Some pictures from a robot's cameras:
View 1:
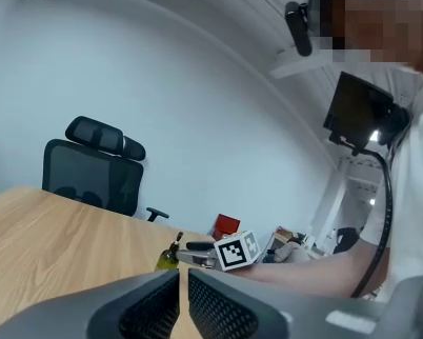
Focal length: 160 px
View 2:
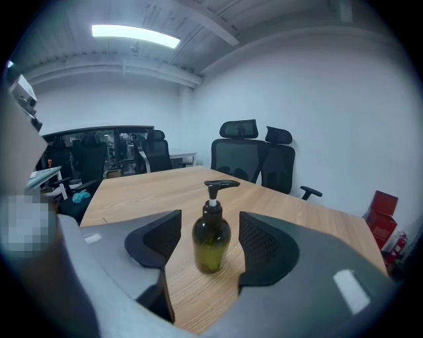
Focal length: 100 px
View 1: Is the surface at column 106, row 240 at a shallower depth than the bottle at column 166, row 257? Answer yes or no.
No
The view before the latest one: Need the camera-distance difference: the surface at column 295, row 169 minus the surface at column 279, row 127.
Around 34.2 cm, I think.
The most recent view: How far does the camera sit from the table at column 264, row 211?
Depth: 30.3 cm.
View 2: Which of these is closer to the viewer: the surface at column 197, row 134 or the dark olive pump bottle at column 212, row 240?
The dark olive pump bottle at column 212, row 240 is nearer.
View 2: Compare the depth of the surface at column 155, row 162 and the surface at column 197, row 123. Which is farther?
It would be the surface at column 197, row 123.
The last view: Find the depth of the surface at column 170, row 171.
The camera is 68.1 cm from the surface at column 170, row 171.
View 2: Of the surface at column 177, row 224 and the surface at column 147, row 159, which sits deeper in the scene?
My answer is the surface at column 147, row 159.
